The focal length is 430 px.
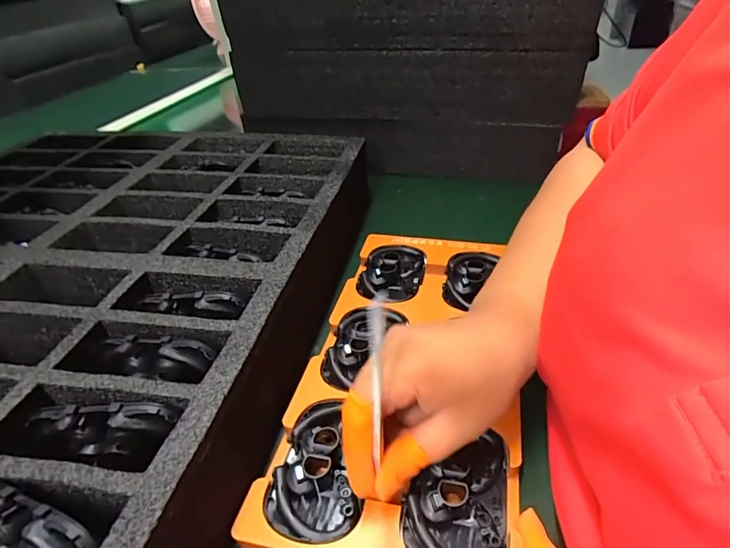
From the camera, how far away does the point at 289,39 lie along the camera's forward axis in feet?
1.841

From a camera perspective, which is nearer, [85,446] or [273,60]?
[85,446]

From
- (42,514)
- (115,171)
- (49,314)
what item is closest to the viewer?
(42,514)

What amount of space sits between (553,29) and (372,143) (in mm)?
254

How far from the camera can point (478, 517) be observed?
0.237 meters

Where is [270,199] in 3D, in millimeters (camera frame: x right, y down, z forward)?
(-87, -69, 406)

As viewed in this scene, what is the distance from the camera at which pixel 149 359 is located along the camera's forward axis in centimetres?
27.5

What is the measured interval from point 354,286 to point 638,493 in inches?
11.21

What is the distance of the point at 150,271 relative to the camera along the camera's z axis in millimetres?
328

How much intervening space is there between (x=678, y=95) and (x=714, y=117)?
0.072 ft

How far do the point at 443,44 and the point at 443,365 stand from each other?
43.0 cm

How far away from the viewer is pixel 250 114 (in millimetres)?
634

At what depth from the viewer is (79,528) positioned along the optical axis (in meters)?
0.189

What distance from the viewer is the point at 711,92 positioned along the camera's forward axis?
168mm

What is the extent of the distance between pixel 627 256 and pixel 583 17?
39.3 cm

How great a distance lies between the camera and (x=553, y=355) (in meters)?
0.218

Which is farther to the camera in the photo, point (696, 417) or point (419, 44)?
point (419, 44)

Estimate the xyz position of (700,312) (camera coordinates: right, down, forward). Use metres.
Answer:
(0.121, 0.014, 0.146)

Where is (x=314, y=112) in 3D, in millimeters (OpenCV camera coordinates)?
(-67, -219, 588)

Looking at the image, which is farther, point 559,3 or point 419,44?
point 419,44

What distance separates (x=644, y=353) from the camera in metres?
0.158

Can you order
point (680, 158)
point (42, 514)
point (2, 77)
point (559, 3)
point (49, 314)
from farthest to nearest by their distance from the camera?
point (2, 77) > point (559, 3) > point (49, 314) > point (42, 514) > point (680, 158)

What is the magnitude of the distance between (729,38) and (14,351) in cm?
46.6
